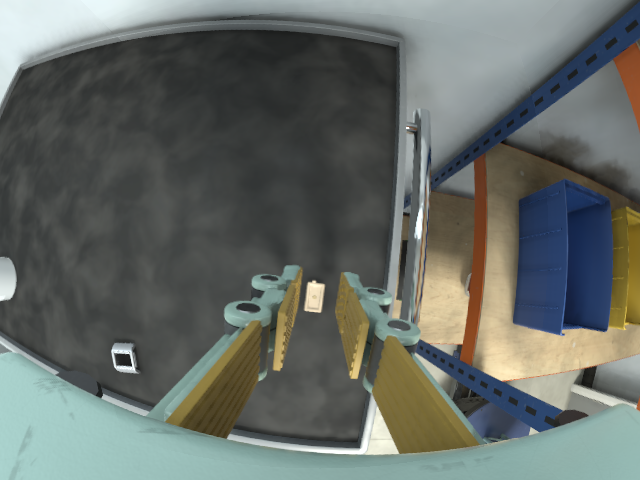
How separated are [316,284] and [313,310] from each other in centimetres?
2.3

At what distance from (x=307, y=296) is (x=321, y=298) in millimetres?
12

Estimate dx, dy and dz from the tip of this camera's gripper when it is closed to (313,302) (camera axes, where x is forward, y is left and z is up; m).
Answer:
(0.051, 0.005, -0.013)

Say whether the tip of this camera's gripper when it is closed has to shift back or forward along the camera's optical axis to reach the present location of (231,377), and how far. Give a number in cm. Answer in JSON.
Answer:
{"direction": "back", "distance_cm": 11.3}

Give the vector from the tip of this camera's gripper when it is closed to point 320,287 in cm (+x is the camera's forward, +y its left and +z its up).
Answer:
(5.3, -0.1, 0.0)

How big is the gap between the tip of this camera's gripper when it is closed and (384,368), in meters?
0.091

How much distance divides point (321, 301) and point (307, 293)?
1.4cm

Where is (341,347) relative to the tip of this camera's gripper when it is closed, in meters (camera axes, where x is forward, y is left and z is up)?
(0.053, -0.020, -0.055)

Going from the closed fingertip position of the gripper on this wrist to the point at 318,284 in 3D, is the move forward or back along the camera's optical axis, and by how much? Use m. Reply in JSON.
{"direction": "forward", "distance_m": 0.053}

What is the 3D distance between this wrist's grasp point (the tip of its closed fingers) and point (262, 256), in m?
0.082

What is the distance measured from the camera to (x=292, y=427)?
9.31 inches

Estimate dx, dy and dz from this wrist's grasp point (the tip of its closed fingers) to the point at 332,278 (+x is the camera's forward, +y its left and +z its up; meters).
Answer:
(0.060, -0.012, 0.007)

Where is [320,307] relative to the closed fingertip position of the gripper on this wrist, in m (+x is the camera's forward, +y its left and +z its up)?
(0.051, -0.001, -0.017)

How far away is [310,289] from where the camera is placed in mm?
249

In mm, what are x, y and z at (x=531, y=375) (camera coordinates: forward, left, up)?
(412, -405, -260)

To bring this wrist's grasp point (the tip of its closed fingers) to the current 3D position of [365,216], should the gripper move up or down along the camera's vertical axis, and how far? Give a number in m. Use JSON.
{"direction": "up", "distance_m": 0.063}

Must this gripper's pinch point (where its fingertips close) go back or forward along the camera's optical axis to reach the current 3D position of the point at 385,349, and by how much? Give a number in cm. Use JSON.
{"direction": "back", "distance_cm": 8.2}

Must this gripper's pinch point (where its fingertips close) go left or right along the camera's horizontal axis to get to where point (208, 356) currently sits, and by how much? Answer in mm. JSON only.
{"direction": "left", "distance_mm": 40}

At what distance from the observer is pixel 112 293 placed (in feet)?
0.793

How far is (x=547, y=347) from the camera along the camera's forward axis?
1.377 feet
